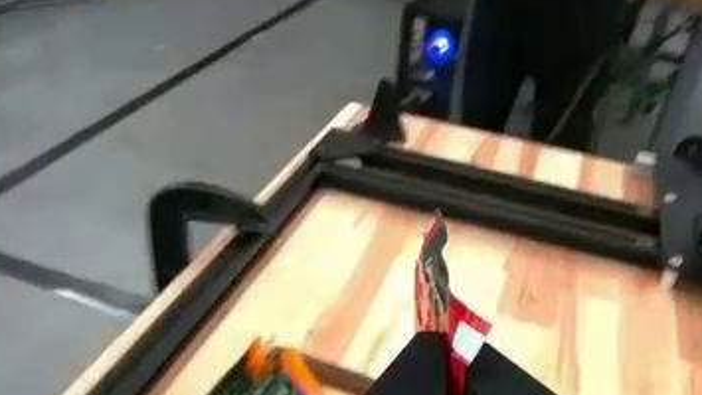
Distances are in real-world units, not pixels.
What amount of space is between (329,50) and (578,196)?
291.6 cm

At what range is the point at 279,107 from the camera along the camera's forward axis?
2743 millimetres

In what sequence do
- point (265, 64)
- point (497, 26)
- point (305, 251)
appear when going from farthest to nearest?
point (265, 64)
point (497, 26)
point (305, 251)

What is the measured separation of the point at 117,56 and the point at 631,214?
2.945 m

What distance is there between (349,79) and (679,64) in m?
1.694

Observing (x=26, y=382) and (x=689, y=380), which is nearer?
(x=689, y=380)

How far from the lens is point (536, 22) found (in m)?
1.294

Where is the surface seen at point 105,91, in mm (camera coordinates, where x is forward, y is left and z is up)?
(2762, 1010, 432)

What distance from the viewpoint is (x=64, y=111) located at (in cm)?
257.4

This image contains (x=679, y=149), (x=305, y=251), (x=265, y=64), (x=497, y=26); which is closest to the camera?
(x=305, y=251)

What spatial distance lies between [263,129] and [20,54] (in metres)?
1.286

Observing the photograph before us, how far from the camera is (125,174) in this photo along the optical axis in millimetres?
2202

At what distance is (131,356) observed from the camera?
37.8 centimetres

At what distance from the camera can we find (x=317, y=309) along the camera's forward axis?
441 millimetres

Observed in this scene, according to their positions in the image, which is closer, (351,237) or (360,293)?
(360,293)

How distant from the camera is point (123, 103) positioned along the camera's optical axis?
2.664 m

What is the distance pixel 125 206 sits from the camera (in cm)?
204.9

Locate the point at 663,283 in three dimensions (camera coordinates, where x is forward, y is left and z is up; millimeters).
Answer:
(483, -245, -67)

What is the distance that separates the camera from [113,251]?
184.6cm

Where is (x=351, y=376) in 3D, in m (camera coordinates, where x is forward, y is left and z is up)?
(0.310, 0.000, -0.088)

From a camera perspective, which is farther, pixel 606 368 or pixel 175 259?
pixel 175 259

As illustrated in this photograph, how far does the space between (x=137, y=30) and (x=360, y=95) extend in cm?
127.7

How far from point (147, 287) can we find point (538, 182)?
4.470 feet
